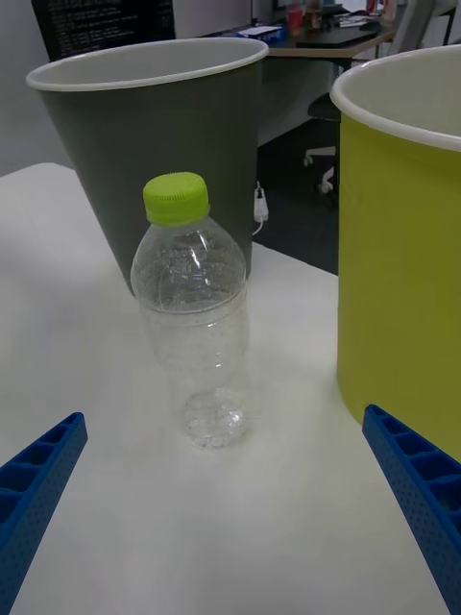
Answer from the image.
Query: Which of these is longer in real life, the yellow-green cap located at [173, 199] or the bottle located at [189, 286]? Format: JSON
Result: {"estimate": "bottle"}
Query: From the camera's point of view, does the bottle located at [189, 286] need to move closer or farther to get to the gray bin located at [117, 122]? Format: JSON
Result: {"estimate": "farther"}
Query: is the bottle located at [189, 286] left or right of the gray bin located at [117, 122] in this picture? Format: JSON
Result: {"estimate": "right"}
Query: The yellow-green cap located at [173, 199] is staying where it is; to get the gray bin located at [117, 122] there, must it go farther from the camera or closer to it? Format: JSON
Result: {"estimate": "closer"}
